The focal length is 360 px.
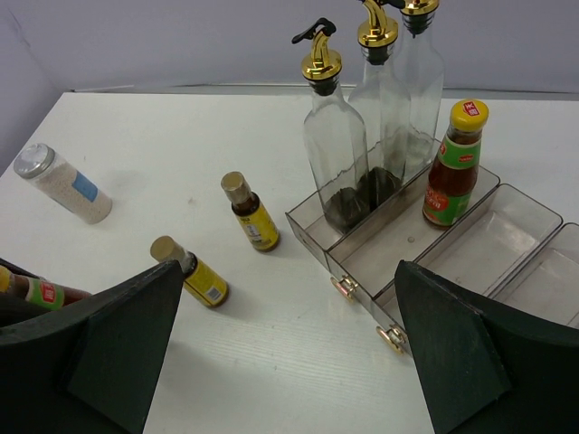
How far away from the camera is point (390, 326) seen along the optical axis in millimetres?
395

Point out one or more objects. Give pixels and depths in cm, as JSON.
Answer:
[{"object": "rack", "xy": [534, 212], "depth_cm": 41.9}]

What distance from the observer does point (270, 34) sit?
625 millimetres

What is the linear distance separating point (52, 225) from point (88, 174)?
0.385 feet

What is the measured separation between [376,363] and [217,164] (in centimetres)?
40.9

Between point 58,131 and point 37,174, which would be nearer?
point 37,174

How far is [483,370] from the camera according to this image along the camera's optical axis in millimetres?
79

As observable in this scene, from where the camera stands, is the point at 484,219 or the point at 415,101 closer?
the point at 415,101

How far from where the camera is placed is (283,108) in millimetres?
667

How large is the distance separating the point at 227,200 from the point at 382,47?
0.351m

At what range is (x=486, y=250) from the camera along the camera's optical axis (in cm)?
45.1

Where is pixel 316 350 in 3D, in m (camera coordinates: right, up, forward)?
(0.036, -0.164, 0.433)

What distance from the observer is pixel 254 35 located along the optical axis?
635mm

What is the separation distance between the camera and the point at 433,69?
37.2cm

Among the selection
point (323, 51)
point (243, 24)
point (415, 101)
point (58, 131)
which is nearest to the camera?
point (323, 51)

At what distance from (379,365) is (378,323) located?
49 millimetres

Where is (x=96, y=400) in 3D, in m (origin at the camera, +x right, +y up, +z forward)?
(-0.046, -0.045, 0.085)

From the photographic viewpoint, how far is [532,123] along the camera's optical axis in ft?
1.746
